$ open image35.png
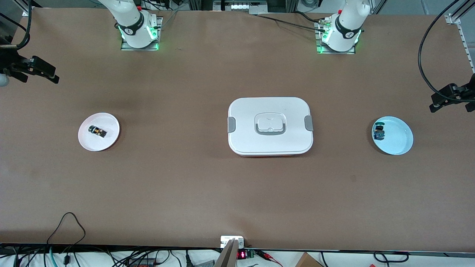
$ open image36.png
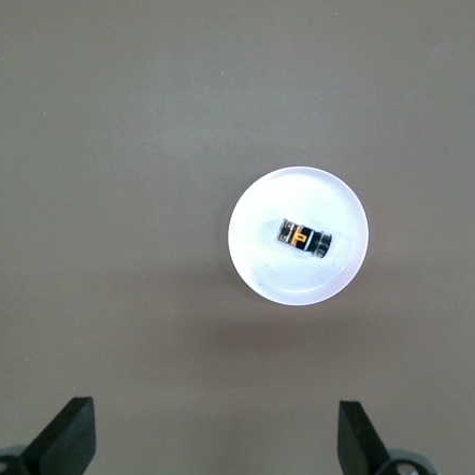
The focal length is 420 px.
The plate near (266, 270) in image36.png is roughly 185mm across.
